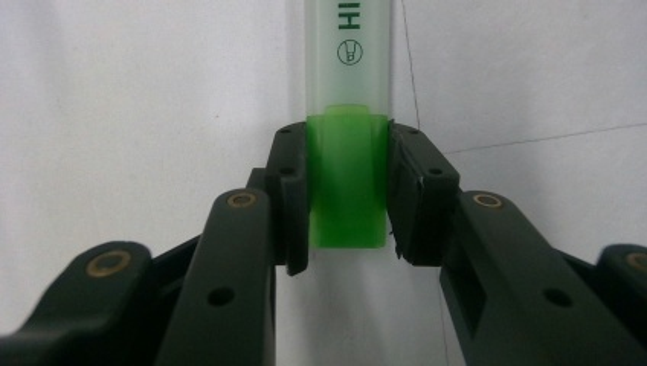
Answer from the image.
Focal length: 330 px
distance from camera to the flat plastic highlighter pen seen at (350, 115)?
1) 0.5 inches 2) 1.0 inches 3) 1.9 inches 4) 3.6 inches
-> 4
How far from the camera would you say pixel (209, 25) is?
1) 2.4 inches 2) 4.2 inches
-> 2
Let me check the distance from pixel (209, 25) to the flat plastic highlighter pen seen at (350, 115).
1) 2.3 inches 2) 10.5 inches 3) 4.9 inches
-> 1
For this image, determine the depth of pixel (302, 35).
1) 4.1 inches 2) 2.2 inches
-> 1
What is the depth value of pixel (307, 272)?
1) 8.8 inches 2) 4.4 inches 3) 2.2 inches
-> 2
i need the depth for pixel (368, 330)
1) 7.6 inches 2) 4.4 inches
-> 2
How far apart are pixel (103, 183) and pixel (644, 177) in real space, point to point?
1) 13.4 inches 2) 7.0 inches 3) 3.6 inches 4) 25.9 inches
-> 2
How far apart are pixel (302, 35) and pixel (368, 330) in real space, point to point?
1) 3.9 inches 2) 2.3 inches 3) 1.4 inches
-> 1
